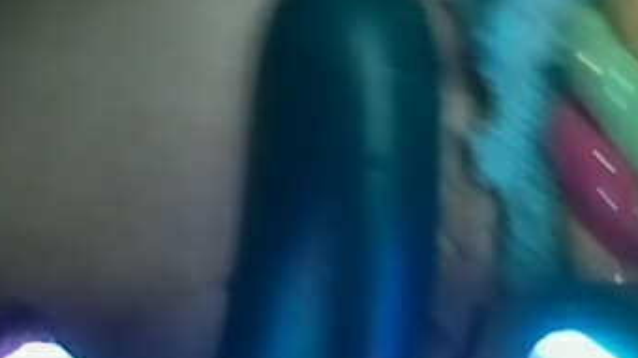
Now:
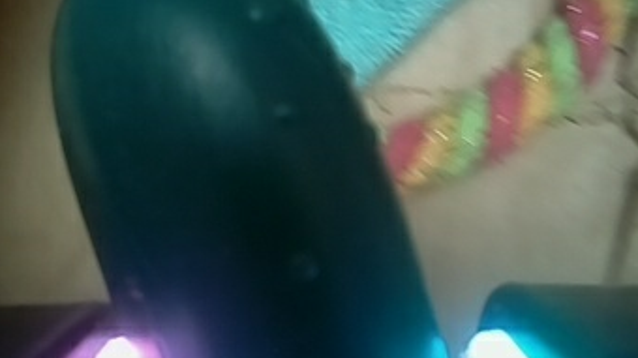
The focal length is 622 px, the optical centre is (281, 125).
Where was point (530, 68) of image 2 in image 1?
out of view
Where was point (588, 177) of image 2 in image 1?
out of view
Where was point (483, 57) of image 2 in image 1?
out of view
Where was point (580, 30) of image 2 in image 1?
out of view
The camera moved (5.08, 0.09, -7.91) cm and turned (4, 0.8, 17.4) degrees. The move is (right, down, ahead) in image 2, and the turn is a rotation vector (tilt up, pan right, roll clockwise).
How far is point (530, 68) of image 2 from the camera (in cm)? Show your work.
Same point in image 1: out of view, so can't triangulate
Depth by eye ≈ 16.3 cm
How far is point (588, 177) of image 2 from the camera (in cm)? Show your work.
Same point in image 1: out of view, so can't triangulate
Depth by eye ≈ 16.5 cm
